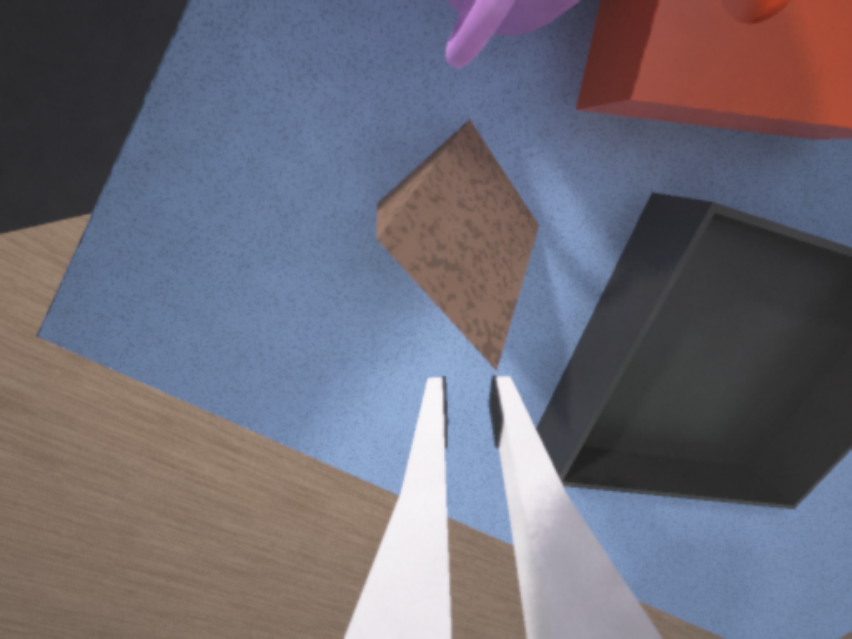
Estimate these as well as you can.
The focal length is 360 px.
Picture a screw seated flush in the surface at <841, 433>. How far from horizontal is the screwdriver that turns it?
0°
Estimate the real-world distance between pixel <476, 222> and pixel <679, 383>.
0.250 metres
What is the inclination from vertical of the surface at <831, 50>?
90°
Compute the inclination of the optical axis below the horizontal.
64°
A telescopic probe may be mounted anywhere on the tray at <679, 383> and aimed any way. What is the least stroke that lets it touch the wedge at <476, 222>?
0.067 metres
